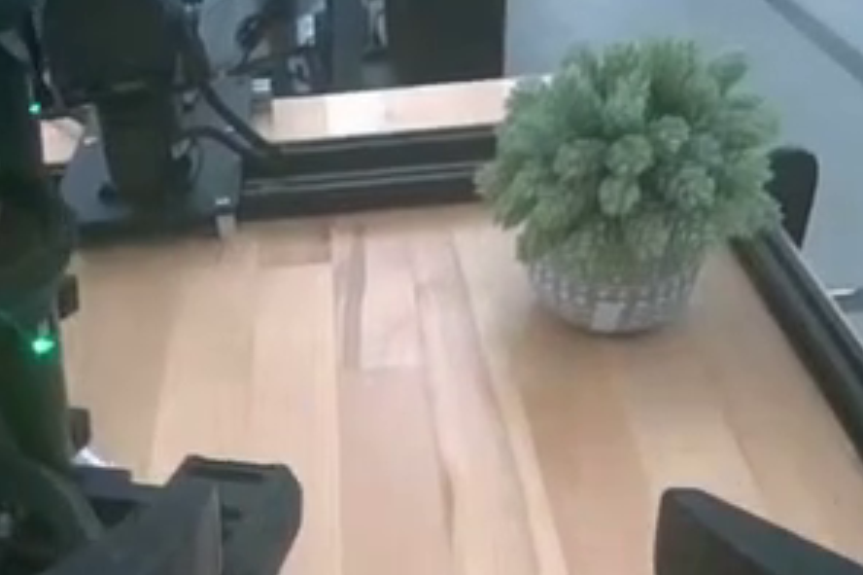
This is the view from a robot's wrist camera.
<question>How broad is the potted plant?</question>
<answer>14.0 cm.</answer>
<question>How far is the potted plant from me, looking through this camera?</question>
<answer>43.9 cm.</answer>
